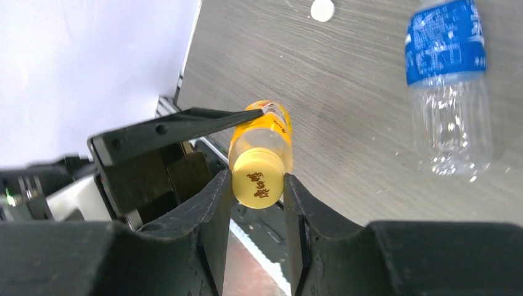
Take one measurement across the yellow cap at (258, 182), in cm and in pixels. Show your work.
Actual size ≈ 3.3 cm
Opposite edges: (258, 148), (258, 208)
Apparent size = 208 - 148 = 60 px
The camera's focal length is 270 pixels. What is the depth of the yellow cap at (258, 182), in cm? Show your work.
Depth = focal length · actual size / apparent size = 270 · 3.3 / 60 = 14.8 cm
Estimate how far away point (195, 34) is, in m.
0.604
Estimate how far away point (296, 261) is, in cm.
9.8
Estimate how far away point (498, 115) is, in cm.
26.8
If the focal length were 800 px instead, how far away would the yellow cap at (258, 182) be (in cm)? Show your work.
Depth = focal length · actual size / apparent size = 800 · 3.3 / 60 = 44.0 cm
